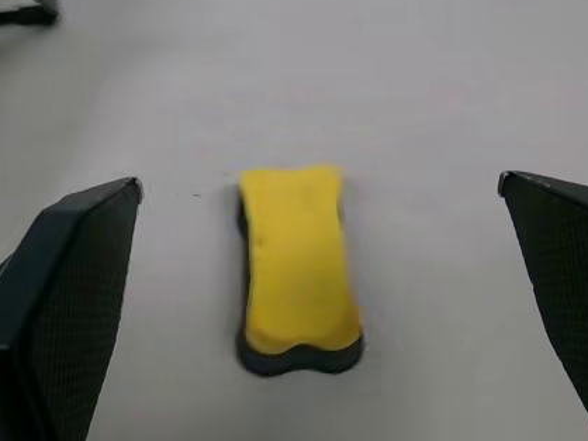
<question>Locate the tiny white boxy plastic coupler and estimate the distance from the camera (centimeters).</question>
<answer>Not in this picture.</answer>
<question>is there an eraser here</question>
<answer>Yes.</answer>
